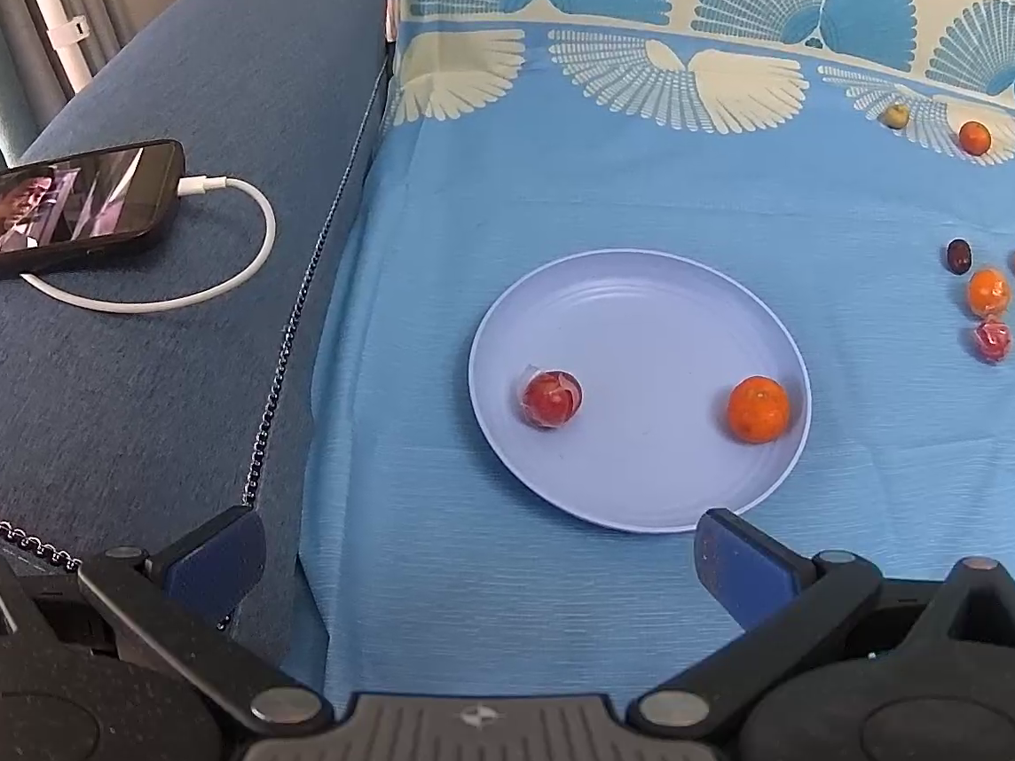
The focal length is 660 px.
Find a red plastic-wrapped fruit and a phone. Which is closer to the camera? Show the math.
Red plastic-wrapped fruit: pixel (549, 399), depth ≈ 35.7 cm
Phone: pixel (61, 211), depth ≈ 25.3 cm
Compare the depths: 25.3 < 35.7
Answer: phone
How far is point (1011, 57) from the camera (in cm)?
55.7
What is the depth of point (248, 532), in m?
0.127
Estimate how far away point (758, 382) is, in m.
0.352
